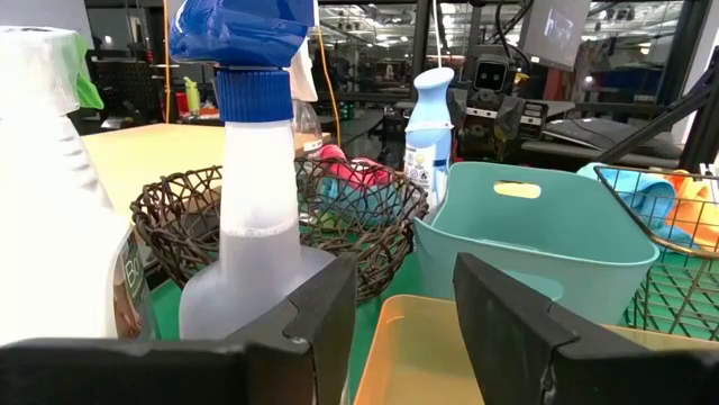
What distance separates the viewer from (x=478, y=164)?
1.698 feet

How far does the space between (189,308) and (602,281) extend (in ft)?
0.885

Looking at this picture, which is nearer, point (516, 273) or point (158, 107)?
point (516, 273)

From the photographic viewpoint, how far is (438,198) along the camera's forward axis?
49.4 centimetres

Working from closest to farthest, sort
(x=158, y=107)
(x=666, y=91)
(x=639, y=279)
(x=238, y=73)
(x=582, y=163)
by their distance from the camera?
1. (x=238, y=73)
2. (x=639, y=279)
3. (x=582, y=163)
4. (x=158, y=107)
5. (x=666, y=91)

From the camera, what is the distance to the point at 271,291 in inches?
6.97

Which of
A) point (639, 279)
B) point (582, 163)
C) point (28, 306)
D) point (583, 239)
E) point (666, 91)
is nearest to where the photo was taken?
point (28, 306)

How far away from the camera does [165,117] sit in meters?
2.289

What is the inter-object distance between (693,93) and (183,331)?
0.811m

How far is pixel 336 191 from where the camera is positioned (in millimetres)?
569

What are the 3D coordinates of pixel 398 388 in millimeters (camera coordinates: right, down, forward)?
(29, 148, 293)

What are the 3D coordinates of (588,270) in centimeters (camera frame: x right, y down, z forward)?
(15.9, 4.5, 25.5)

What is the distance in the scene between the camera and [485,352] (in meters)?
0.082

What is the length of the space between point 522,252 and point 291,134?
7.49 inches

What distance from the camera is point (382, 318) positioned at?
0.914ft

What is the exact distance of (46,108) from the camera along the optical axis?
209 mm

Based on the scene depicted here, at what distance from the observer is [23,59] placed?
196 millimetres

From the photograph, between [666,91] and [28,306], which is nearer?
[28,306]

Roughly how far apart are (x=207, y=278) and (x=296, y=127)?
0.415m

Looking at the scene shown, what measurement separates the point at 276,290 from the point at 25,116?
0.576ft

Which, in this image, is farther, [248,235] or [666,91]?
[666,91]

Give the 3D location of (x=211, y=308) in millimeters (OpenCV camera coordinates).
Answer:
(-75, 51, 179)

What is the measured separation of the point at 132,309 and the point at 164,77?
238.0 centimetres
